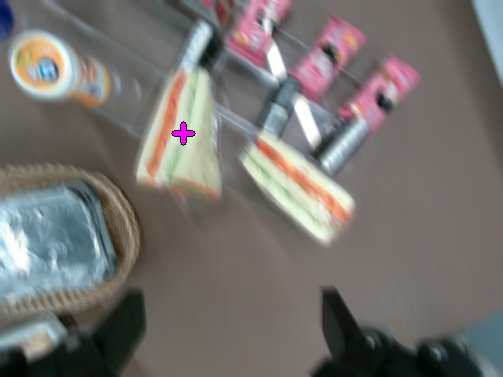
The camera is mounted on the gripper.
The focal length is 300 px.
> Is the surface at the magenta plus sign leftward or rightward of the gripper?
Left.
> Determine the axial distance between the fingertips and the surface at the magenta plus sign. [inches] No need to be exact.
~6 in.
